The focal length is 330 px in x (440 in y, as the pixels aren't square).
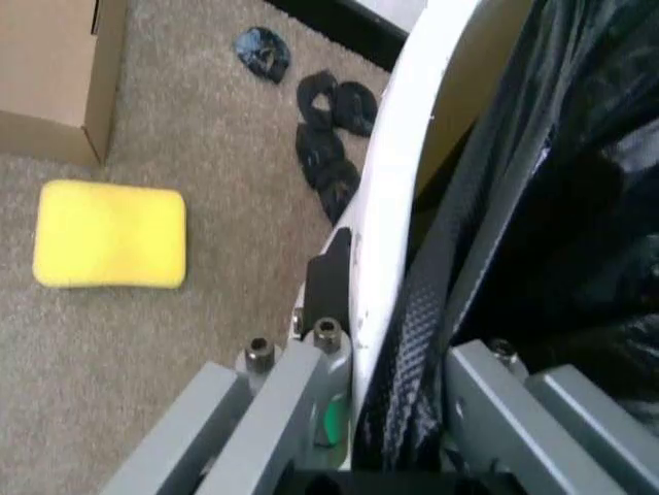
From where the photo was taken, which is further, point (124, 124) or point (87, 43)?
point (124, 124)

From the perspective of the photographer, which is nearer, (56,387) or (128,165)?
(56,387)

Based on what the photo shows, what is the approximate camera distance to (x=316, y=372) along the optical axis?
8.0 cm

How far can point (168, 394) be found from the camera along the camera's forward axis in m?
0.284

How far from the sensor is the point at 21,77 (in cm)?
24.3

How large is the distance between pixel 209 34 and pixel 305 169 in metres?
0.157

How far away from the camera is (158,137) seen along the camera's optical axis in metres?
0.335

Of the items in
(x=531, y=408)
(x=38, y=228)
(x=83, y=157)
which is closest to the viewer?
(x=531, y=408)

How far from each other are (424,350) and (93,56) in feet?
1.054

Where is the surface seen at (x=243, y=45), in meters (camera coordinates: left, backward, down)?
(0.099, -0.390, -0.178)

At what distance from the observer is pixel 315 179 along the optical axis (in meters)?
0.391

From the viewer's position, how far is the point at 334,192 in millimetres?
394

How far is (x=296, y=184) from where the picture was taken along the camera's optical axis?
38.3cm

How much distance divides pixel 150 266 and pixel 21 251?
0.320ft

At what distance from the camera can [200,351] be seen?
0.304 meters

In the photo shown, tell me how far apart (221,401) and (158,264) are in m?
0.247

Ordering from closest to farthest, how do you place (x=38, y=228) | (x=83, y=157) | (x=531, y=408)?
(x=531, y=408), (x=38, y=228), (x=83, y=157)

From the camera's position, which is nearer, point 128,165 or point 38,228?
point 38,228

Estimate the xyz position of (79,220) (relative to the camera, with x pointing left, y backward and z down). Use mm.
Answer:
(195, -260, -17)

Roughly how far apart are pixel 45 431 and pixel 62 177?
0.158 m

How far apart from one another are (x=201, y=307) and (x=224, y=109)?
165 millimetres

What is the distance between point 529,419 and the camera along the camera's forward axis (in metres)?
0.066

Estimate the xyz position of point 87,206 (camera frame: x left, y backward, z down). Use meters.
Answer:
(0.193, -0.265, -0.025)
